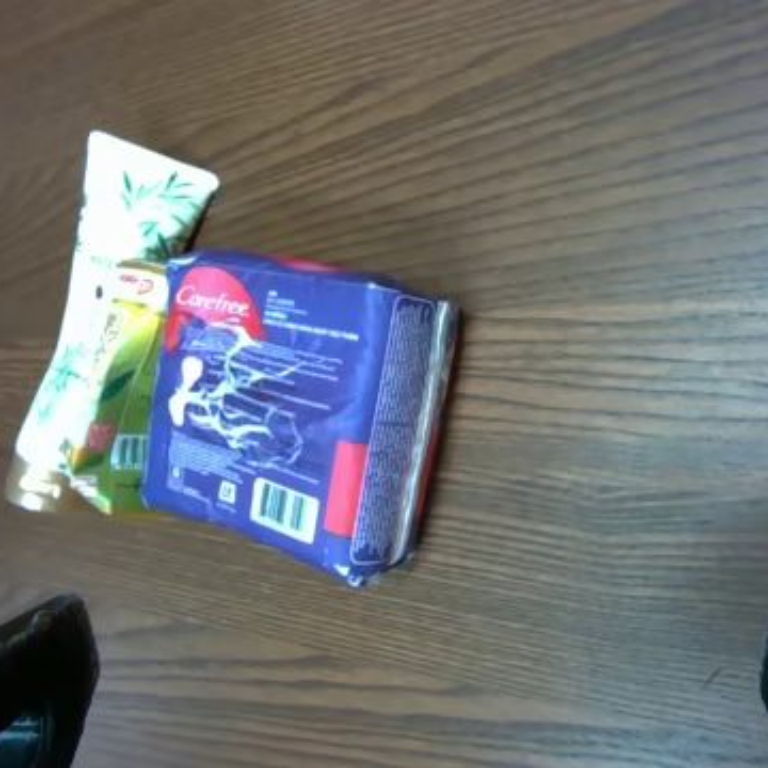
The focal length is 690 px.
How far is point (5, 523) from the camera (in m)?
0.470
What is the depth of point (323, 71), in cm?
35.8
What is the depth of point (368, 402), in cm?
27.0
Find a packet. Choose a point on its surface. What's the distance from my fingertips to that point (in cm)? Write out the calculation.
Where the fingertips would meet: at (423, 635), depth: about 9.5 cm
Packet: at (82, 436), depth: about 33.8 cm
Ahead = object depth - fingertip depth = 33.8 - 9.5 = 24.3 cm
Right of the fingertips: about -16.8 cm
Down from the fingertips: about -0.8 cm
Total distance = sqrt(ahead^2 + right^2 + down^2) = sqrt(24.3^2 + (-16.8)^2 + (-0.8)^2) = 29.6 cm
